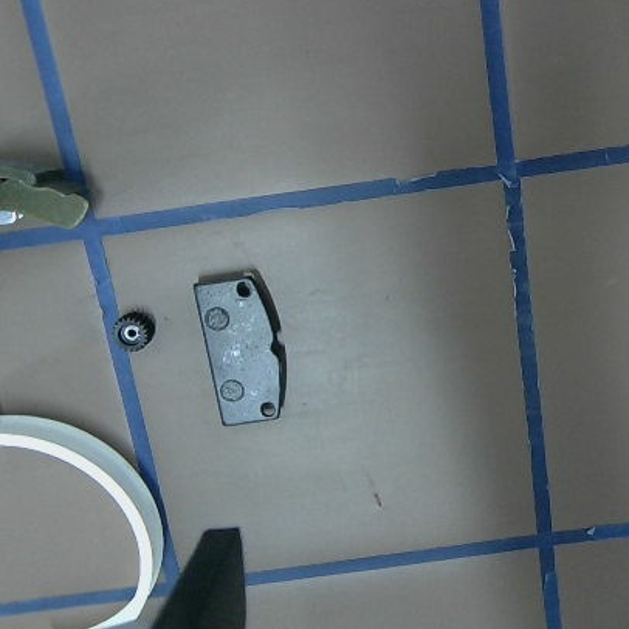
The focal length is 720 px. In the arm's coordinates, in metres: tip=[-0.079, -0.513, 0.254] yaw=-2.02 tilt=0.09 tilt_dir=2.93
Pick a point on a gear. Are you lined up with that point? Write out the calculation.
Gear: at (137, 326)
Where the gripper would land: (415, 291)
Offset right in the image ≈ -0.160 m
Offset up in the image ≈ -0.015 m
Image right, in the arm's axes = (cos(yaw), sin(yaw)) = (cos(-2.02), sin(-2.02)) = (-0.434, -0.901)
Image up, in the arm's axes = (-sin(yaw), cos(yaw)) = (0.901, -0.434)
Move = offset right × image right + offset up × image up = -0.160 × (-0.434, -0.901) + (-0.015) × (0.901, -0.434) = (0.056, 0.151) m
Target = tip + move = (-0.079, -0.513) + (0.056, 0.151) = (-0.023, -0.362) m
Distance to move = √(0.056² + 0.151²) = 0.161 m
Lined up (within 0.02 m)? 0.161 ≥ 0.02, so no
